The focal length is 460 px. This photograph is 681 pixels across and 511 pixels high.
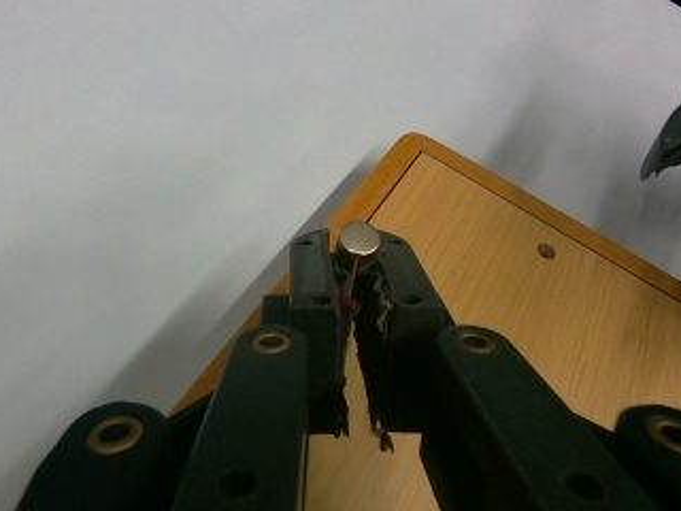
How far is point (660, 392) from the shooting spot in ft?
0.414

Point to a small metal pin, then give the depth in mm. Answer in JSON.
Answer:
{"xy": [358, 237], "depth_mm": 86}

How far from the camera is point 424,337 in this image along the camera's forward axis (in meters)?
0.070

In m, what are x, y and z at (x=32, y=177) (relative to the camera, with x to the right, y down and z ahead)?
(-0.094, -0.024, 0.133)

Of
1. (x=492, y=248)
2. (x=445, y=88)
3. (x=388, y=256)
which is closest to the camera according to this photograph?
(x=388, y=256)

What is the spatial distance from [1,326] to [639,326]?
17.9 centimetres

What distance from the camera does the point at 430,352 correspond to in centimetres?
6.7

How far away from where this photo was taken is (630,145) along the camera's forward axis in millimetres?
243

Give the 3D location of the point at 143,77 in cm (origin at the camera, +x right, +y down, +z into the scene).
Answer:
(-7.3, -6.6, 16.5)

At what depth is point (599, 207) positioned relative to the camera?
212 millimetres

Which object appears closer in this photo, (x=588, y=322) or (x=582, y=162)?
(x=588, y=322)

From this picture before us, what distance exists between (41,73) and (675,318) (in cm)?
22.2

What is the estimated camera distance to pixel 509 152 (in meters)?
0.211

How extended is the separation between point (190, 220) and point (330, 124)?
7.2 cm

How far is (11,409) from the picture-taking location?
0.104 m

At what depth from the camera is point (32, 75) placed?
5.91 inches

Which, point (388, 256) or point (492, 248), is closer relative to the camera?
point (388, 256)

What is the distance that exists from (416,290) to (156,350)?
3.19 inches
